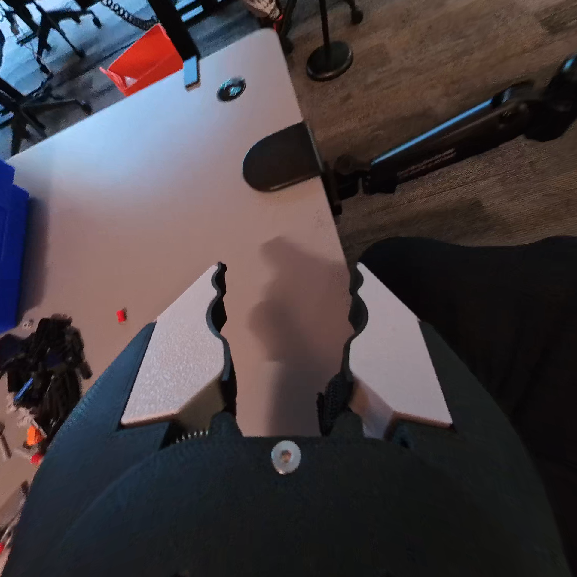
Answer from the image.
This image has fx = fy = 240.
Question: the depth at pixel column 551, row 484 in centimeters?
Answer: Approx. 18.4 cm.

Question: What is the distance between the camera and pixel column 11, row 62 in centimeters?
Answer: Approx. 239.6 cm.

Question: Compared with pixel column 574, row 477, is pixel column 162, row 36 farther from the camera? Write 1 for yes and 0 for no.
Answer: 1

Question: Estimate the distance from the camera to pixel column 415, row 29. (Unit: centimeters)
Answer: Approx. 118.3 cm.

Question: camera to pixel column 248, row 4 longer than camera to pixel column 140, row 339? Write 1 for yes and 0 for no.
Answer: 1

Question: What's the length of the vector from pixel column 415, row 29 to pixel column 162, row 36 in centimeters?
Answer: Approx. 133.7 cm.

